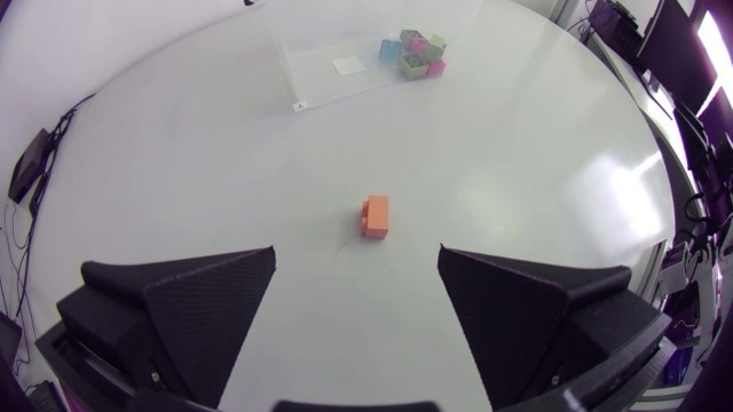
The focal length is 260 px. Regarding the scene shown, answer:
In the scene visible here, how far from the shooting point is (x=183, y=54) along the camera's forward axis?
0.395 m

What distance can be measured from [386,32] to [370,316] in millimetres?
300

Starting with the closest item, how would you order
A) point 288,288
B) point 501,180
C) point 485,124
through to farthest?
point 288,288 → point 501,180 → point 485,124

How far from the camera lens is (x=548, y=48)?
0.466 m

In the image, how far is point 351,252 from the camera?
241mm

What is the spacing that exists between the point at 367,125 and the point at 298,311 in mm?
222

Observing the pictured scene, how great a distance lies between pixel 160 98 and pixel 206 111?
0.426 feet

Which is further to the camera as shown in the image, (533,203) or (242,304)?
(533,203)

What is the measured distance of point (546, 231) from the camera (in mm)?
251

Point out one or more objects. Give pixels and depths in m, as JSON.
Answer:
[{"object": "orange brick", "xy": [375, 215], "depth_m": 0.224}]

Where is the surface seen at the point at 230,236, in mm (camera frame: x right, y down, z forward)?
(-129, 51, 242)

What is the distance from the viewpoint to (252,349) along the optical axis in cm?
19.3

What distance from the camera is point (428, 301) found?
8.66 inches

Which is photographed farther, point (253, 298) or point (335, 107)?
point (335, 107)

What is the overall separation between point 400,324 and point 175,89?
0.474 m

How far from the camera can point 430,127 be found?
31.2 cm

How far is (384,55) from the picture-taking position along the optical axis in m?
0.295

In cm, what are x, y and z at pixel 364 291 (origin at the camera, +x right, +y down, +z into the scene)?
(0.8, 9.6, 22.4)
